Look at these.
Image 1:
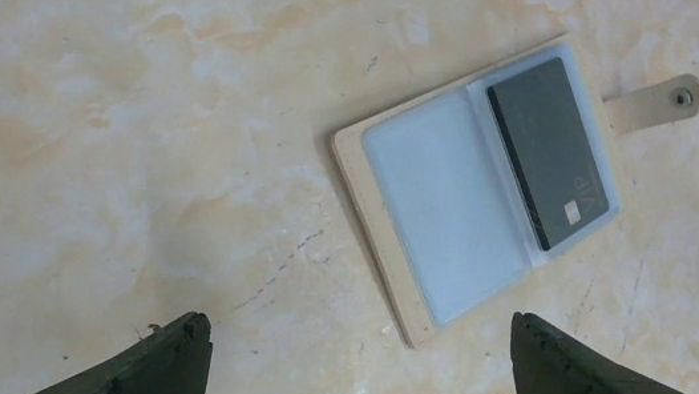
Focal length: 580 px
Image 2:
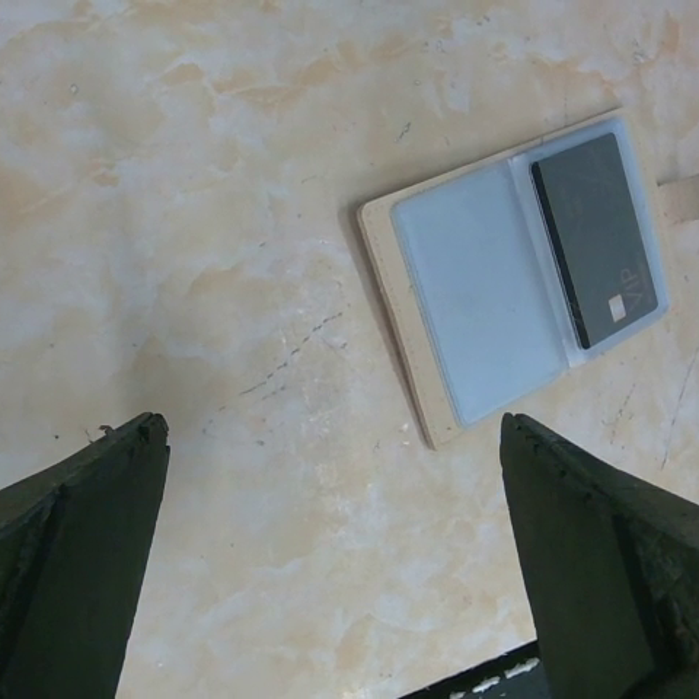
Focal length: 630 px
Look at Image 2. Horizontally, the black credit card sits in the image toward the right.
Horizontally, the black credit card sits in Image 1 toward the right.
